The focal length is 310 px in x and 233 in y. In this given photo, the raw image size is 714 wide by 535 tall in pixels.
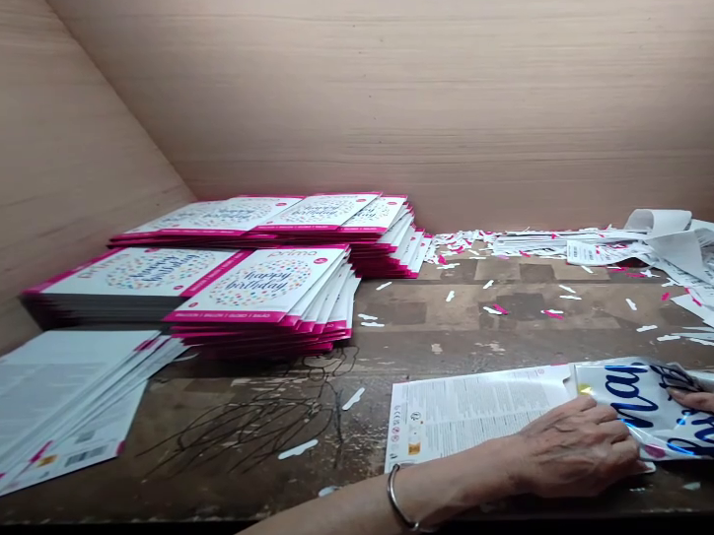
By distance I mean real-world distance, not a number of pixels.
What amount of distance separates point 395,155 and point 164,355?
51.4 cm

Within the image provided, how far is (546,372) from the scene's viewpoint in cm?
28.7

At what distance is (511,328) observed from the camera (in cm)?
37.2

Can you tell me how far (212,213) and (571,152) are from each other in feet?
2.039

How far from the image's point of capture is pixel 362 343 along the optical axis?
42.3 centimetres

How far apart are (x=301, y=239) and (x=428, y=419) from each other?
377 mm

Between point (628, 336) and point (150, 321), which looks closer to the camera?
point (628, 336)

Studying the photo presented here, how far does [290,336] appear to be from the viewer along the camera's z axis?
0.398 m

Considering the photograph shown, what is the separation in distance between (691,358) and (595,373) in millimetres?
140

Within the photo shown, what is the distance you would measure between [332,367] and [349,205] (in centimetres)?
34.8

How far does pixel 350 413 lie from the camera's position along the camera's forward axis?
0.330 metres

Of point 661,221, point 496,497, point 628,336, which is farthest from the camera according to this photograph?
point 661,221

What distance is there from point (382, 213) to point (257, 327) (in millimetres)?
292

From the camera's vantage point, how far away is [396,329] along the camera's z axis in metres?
0.429

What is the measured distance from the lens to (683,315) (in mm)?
301

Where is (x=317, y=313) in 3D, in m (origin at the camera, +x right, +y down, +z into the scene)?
(-0.043, 0.074, 0.416)

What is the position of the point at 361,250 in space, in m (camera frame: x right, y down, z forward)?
(0.009, -0.035, 0.525)

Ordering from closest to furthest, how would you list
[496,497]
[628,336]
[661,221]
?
[496,497] → [628,336] → [661,221]

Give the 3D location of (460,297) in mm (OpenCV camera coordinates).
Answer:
(152, 60, 460)

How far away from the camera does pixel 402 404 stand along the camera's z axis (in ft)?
1.038

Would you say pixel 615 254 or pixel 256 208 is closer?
pixel 615 254

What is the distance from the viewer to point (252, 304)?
16.59 inches
